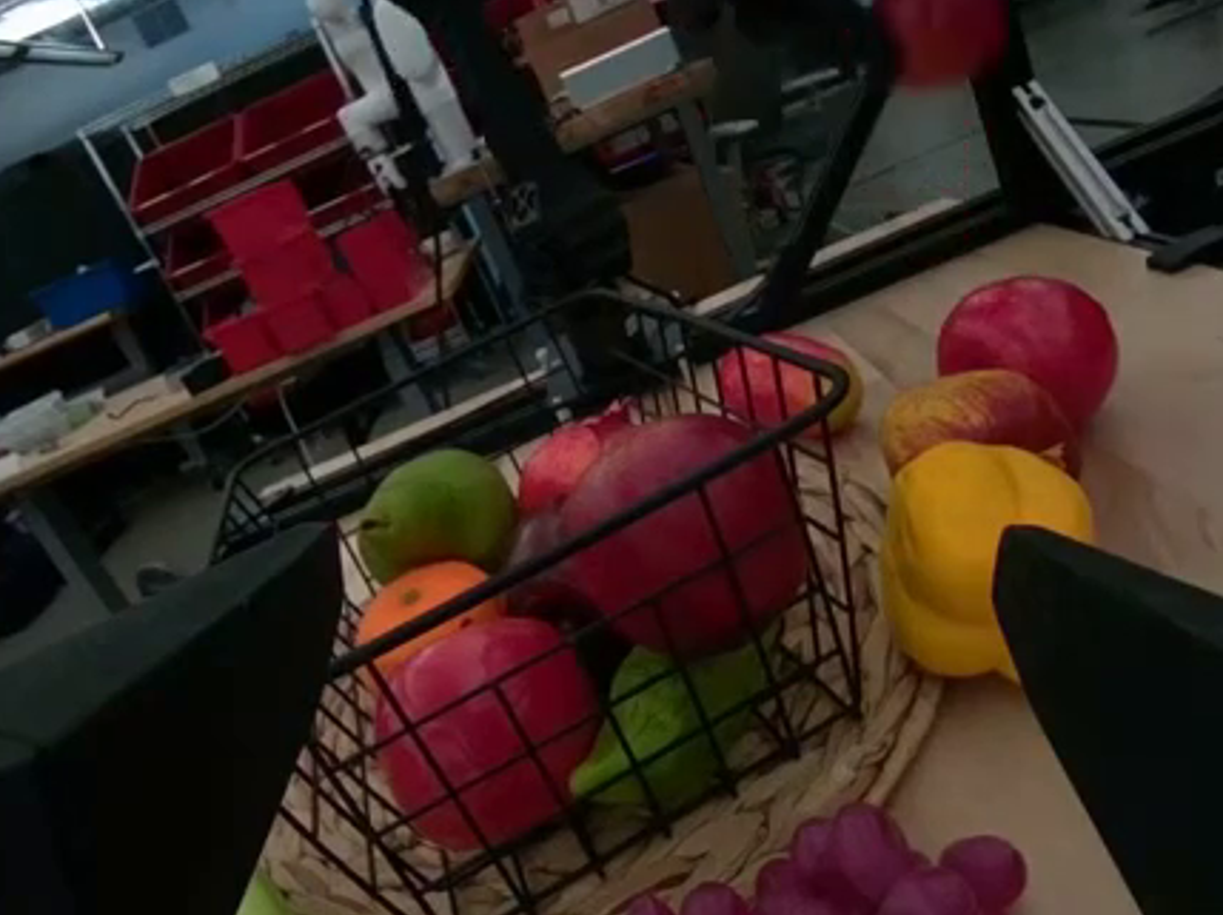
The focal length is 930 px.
With y measured upward from the image's bottom edge, is the y of the red pomegranate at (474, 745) greater than the y of the green pear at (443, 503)?
No
Cutting away the image from the top down, is the red pomegranate gone before the green pear?
No
